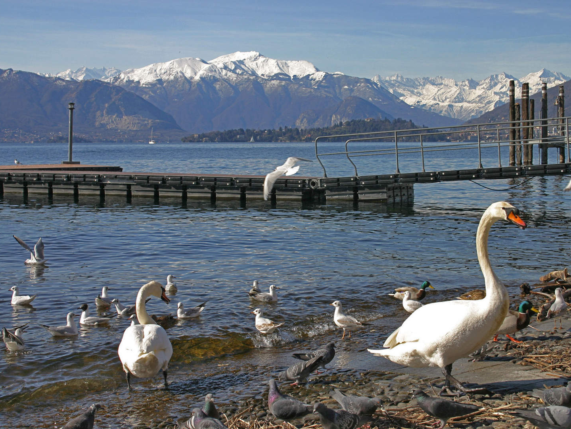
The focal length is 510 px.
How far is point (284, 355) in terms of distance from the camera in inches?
333

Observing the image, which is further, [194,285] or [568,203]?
[568,203]

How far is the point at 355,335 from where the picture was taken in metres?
9.19

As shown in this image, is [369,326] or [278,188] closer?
[369,326]

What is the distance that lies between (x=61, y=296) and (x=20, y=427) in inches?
243

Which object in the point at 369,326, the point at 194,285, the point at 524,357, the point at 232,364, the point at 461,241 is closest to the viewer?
the point at 524,357

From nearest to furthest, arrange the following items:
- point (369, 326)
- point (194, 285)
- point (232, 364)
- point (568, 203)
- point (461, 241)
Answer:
point (232, 364)
point (369, 326)
point (194, 285)
point (461, 241)
point (568, 203)

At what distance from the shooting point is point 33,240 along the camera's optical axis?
19.3 metres

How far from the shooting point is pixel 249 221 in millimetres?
23464

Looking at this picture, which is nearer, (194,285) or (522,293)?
(522,293)

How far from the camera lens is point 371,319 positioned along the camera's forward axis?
10206 millimetres

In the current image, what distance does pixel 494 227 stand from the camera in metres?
20.2

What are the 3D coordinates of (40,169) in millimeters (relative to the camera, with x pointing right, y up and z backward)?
(-16965, 3086, -36016)

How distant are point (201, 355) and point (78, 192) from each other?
86.5 feet

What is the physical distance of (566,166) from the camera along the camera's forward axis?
2153 cm

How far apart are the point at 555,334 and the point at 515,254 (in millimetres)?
8163

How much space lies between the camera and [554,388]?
17.4 feet

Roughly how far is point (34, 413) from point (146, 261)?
9.12 m

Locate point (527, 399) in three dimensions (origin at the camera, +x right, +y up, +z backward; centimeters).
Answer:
(262, -199, -551)

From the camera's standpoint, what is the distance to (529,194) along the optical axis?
33.3 metres

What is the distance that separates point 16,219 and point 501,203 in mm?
23795

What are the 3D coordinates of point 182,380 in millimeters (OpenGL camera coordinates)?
(-1522, -2443, -7630)

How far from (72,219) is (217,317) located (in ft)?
53.5
